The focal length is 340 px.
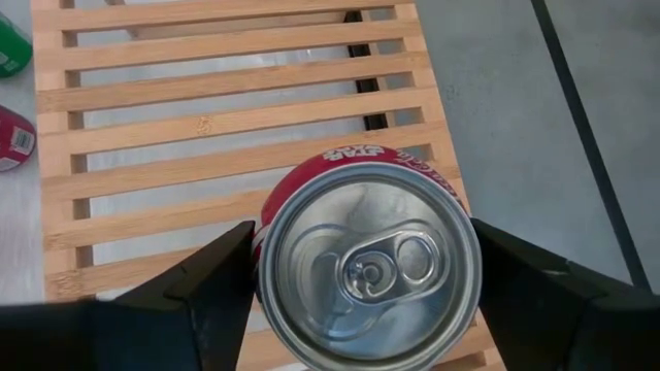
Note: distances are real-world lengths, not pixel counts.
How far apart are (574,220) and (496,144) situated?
394 millimetres

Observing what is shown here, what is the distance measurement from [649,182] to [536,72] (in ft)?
2.048

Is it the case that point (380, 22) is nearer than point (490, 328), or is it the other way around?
point (490, 328)

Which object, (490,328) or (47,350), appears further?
(490,328)

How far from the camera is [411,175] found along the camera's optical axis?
87mm

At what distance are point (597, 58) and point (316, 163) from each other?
5.892 ft

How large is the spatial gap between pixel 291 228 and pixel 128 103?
0.174 meters

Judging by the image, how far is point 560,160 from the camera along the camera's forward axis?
4.052 ft

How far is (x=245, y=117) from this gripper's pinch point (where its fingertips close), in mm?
133

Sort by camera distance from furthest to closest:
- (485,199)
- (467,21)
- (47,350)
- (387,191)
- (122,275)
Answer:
1. (467,21)
2. (485,199)
3. (122,275)
4. (387,191)
5. (47,350)

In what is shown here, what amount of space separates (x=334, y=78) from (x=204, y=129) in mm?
91

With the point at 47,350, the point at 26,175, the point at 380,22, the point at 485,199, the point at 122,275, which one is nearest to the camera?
the point at 47,350

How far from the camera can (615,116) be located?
1.334 m

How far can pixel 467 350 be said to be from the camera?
0.654 feet

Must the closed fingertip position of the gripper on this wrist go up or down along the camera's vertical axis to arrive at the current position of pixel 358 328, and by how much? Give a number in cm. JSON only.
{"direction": "down", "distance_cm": 1.8}

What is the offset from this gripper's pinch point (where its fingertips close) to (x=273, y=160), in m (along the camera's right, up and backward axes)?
(-0.044, 0.033, -0.097)

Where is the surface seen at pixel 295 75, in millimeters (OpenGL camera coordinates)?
(-21, 72, -221)

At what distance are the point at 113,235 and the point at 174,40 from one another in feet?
0.417

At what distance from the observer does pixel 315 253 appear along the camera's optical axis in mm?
85

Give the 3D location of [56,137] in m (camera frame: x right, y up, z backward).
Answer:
(-0.159, 0.027, -0.193)

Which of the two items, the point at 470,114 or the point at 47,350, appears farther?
the point at 470,114

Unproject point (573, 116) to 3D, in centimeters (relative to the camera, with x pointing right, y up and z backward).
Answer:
(97.3, 26.5, -129.8)

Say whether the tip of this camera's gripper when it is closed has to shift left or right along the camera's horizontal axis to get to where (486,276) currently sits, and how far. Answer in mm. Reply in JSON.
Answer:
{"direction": "right", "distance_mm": 32}

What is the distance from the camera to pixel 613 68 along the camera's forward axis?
1383 millimetres

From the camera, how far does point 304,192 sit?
85 millimetres

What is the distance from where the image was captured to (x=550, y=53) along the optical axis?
52.72 inches

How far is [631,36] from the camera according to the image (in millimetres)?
1432
